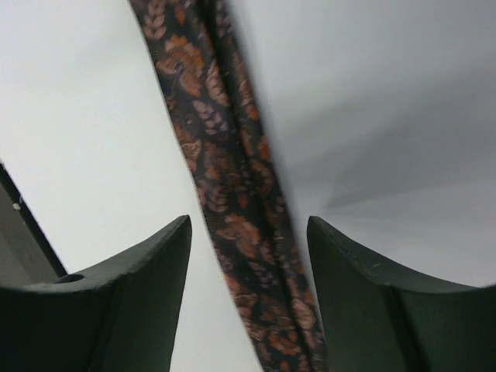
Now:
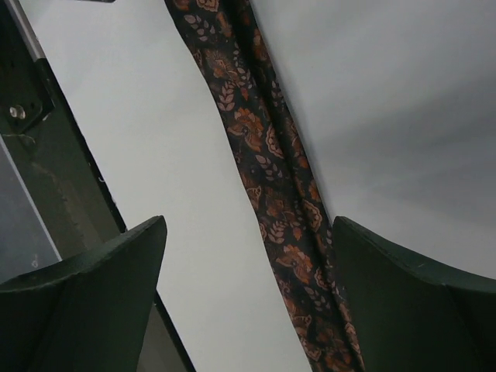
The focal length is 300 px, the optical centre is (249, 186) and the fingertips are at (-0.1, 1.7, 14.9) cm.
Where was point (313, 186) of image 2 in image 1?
[263, 143]
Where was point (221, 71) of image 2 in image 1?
out of view
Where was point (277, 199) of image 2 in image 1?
[220, 158]
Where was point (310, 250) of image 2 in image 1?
[258, 220]
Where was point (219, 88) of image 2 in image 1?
[144, 5]
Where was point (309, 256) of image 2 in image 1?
[257, 226]
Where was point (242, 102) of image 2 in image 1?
[176, 27]
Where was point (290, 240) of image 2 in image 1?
[233, 208]
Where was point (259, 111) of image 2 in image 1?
[199, 40]
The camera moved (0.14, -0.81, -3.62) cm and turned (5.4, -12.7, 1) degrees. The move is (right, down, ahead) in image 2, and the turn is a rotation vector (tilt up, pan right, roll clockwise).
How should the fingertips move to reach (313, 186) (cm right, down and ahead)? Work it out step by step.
Match in image 1: (263, 143)
Lens distortion: small
With the camera's turn undone = (263, 143) rotated by (-5.4, 12.7, -1) degrees = (331, 170)
Shift in x = 331 − 313 = 18 px
Pixels from centre = 331 − 249 = 82 px
Depth = (focal length × move right − pixels from centre × move ahead) / shift = (300 × 0.14 − 82 × (-3.62)) / 18 = (42 − (-296.84)) / 18 = 338.84 / 18 = 18.8 cm
Right of the camera = (x − centre x) × depth / focal length = (313 − 249) × 18.8 / 300 = 4.0 cm
Down from the camera = (y − centre y) × depth / focal length = (186 − 186) × 18.8 / 300 = 0.0 cm
From the fingertips = (right, down, depth) − fingertips = (4.0, 0.0, 18.8) − (-0.1, 1.7, 14.9) = (4.1, -1.7, 3.9) cm
Between the fingers? no
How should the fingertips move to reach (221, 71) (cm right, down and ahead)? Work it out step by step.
Match in image 1: out of view, so can't triangulate
Depth ≈ 18.6 cm
Right of the camera = (x − centre x) × depth / focal length = (221 − 249) × 18.6 / 300 = -1.7 cm
Down from the camera = (y − centre y) × depth / focal length = (71 − 186) × 18.6 / 300 = -7.1 cm
From the fingertips = (right, down, depth) − fingertips = (-1.7, -7.1, 18.6) − (-0.1, 1.7, 14.9) = (-1.6, -8.8, 3.7) cm
Between the fingers? no
